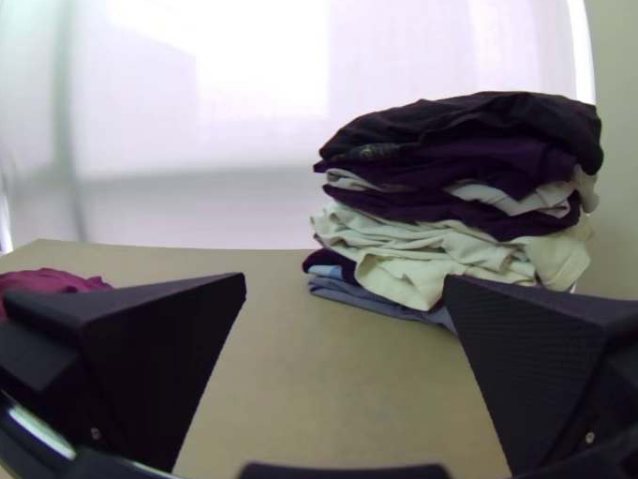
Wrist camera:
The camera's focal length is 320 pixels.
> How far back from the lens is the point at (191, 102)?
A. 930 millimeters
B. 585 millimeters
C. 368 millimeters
B
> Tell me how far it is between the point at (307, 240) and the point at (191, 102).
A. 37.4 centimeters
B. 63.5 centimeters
A
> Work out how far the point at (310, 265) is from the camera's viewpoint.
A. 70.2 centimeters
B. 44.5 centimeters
B
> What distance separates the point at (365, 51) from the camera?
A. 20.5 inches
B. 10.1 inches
A
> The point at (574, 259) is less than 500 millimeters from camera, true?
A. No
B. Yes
B
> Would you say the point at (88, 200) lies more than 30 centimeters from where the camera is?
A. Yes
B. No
A
